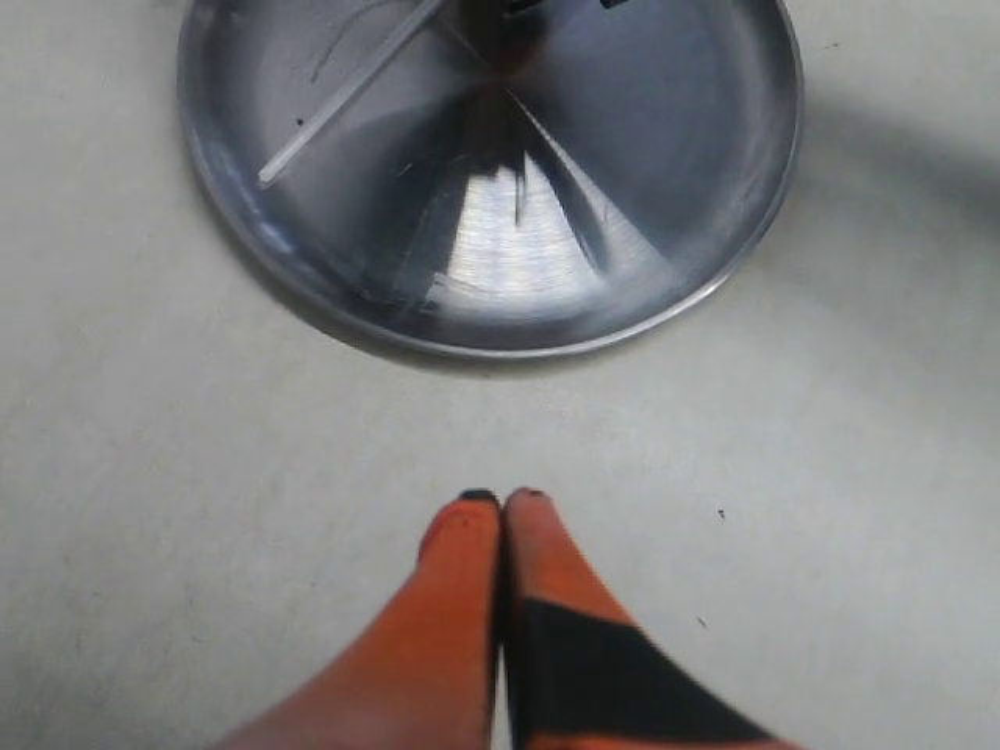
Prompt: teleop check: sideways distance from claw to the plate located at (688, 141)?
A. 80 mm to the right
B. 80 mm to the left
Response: A

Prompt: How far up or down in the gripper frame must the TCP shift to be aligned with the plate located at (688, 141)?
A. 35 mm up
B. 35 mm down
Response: A

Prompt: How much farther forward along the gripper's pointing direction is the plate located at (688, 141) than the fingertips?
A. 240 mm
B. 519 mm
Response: A

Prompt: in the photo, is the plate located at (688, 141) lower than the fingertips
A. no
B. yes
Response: A

